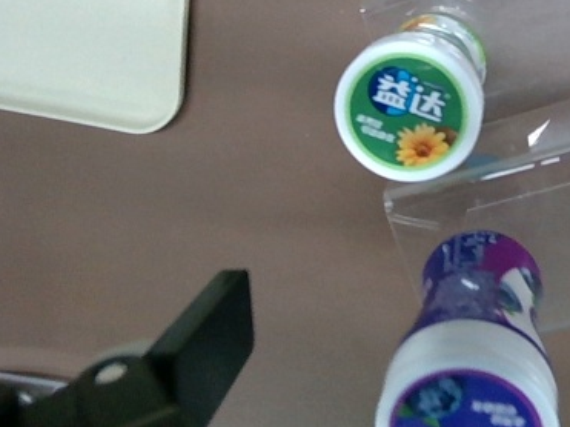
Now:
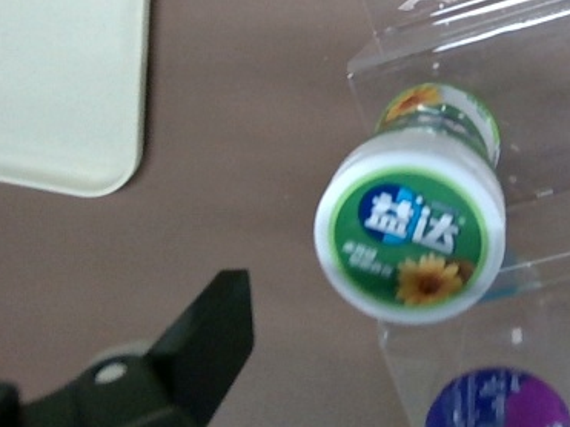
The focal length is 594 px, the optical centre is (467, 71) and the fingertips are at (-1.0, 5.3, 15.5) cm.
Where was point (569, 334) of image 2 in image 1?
[539, 207]
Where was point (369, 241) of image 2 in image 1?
[376, 114]
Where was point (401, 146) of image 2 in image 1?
[400, 39]
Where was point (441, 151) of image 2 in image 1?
[432, 43]
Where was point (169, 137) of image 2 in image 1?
[207, 84]
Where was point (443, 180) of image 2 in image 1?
[432, 63]
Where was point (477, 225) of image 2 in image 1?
[459, 99]
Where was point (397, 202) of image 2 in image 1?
[398, 81]
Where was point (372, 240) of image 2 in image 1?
[379, 112]
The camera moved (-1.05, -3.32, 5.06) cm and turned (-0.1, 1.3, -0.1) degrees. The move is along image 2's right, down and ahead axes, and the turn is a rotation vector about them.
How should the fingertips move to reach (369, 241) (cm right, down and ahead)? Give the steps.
In image 1: (376, 114)
Lens distortion: small
With the camera's turn undone = (376, 114) rotated by (0.1, -1.3, 0.1) degrees = (362, 113)
Disparity in y = 113 - 241 = -128 px
Pixels from centre = 113 - 71 = 42 px
Depth = (focal length * move down - pixels from centre * move ahead) / disparity = (594 * (-3.32) - 42 * 5.06) / (-128) = (-1972.08 - 212.52) / (-128) = -2184.6 / (-128) = 17.1 cm
Right of the camera = (x - centre x) * depth / focal length = (369 - 467) * 17.1 / 594 = -2.8 cm
Down from the camera = (y - centre y) * depth / focal length = (241 - 71) * 17.1 / 594 = 4.9 cm
From the fingertips = (right, down, depth) - fingertips = (-2.8, 4.9, 17.1) - (-1.0, 5.3, 15.5) = (-1.8, -0.4, 1.6) cm
Between the fingers? no
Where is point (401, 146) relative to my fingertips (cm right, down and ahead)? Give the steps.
In image 1: (400, 39)
Lens distortion: small
With the camera's turn undone = (400, 39) rotated by (0.1, -1.3, 0.1) degrees = (386, 38)
Disparity in y = 38 - 146 = -108 px
Pixels from centre = 38 - 71 = -33 px
Depth = (focal length * move down - pixels from centre * move ahead) / disparity = (594 * (-3.32) - (-33) * 5.06) / (-108) = (-1972.08 - (-166.98)) / (-108) = -1805.1 / (-108) = 16.7 cm
Right of the camera = (x - centre x) * depth / focal length = (401 - 467) * 16.7 / 594 = -1.9 cm
Down from the camera = (y - centre y) * depth / focal length = (146 - 71) * 16.7 / 594 = 2.1 cm
From the fingertips = (right, down, depth) - fingertips = (-1.9, 2.1, 16.7) - (-1.0, 5.3, 15.5) = (-0.9, -3.2, 1.2) cm
Between the fingers? no
